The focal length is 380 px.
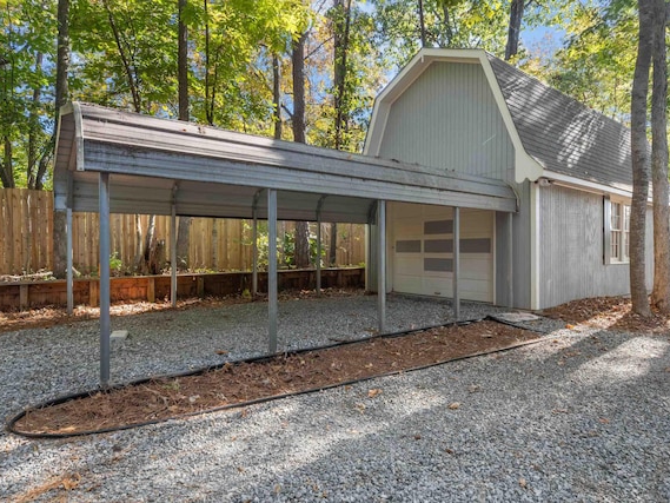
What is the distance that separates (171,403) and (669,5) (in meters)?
12.2

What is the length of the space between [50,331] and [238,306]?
3122mm

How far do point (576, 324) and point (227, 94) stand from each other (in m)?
10.3

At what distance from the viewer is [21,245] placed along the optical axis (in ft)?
28.0

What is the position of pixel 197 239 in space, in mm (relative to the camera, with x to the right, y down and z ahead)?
(-3764, -324, 10543)

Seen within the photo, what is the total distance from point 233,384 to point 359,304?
4993 millimetres

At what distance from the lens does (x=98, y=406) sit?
3.16 m

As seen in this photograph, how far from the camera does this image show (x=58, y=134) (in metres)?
4.07

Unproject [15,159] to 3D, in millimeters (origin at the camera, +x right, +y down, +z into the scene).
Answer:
(-11005, -3173, 13459)

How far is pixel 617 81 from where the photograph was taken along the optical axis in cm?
1499

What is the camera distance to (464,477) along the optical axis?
2.24 meters

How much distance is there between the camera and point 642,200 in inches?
268

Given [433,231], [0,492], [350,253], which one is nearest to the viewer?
[0,492]

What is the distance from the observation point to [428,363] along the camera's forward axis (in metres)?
4.37

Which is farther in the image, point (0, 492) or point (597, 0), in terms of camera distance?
point (597, 0)

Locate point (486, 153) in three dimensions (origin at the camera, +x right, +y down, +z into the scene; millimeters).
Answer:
(3358, -2158, 8318)

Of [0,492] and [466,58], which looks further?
[466,58]

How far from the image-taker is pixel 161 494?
2.09 metres

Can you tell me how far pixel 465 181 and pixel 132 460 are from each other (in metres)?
6.01

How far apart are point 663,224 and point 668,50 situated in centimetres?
529

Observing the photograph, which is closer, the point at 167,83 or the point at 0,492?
the point at 0,492

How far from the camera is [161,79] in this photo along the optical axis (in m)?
10.1

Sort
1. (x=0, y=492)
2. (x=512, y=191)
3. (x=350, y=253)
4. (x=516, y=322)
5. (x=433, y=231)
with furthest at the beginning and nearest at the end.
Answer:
(x=350, y=253) → (x=433, y=231) → (x=512, y=191) → (x=516, y=322) → (x=0, y=492)
